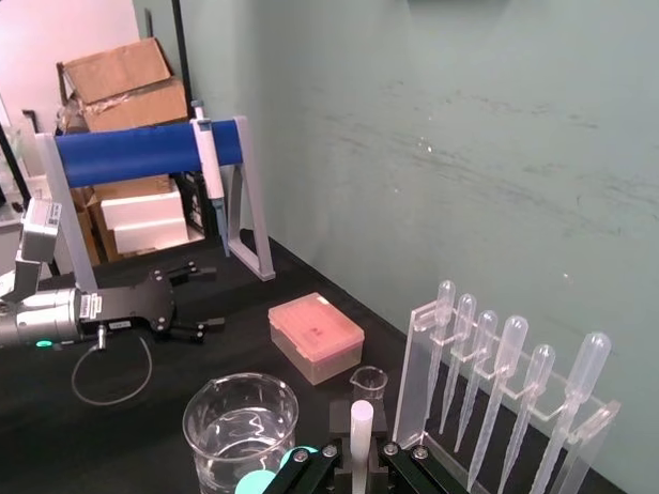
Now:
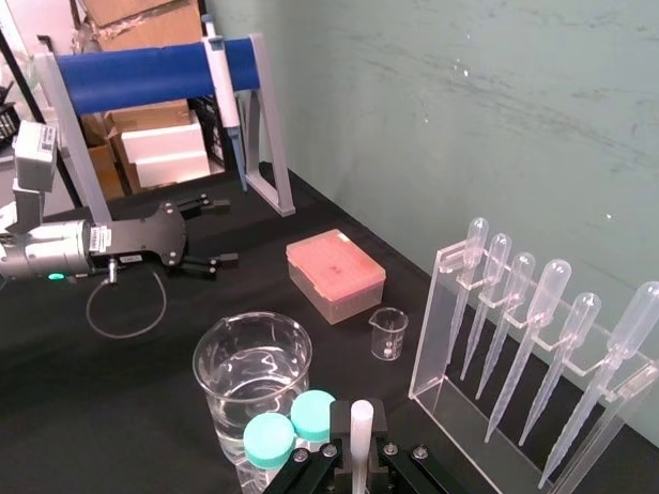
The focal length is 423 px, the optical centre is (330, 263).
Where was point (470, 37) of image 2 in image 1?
[431, 119]
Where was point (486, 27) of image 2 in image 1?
[445, 111]
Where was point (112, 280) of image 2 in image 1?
[101, 346]
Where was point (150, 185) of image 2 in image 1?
[127, 251]
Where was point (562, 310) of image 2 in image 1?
[523, 361]
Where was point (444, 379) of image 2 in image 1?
[424, 435]
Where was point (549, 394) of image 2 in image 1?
[520, 441]
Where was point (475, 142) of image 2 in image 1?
[442, 210]
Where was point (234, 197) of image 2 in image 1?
[220, 264]
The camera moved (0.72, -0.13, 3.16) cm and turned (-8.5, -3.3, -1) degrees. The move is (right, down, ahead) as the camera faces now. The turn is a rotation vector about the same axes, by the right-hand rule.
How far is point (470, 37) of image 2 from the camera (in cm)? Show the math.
Match in image 1: (431, 119)
Lens distortion: small
Corrected for the turn = (431, 119) rotated by (8.5, 3.3, 1) degrees = (468, 44)
Parallax in y = 44 - 37 = 7 px, too small to triangulate
Depth by eye: about 73.1 cm
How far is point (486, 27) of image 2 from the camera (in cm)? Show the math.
Match in image 1: (445, 111)
Lens distortion: small
Corrected for the turn = (445, 111) rotated by (8.5, 3.3, 1) degrees = (484, 34)
Parallax in y = 34 - 27 = 7 px, too small to triangulate
Depth by eye: about 69.8 cm
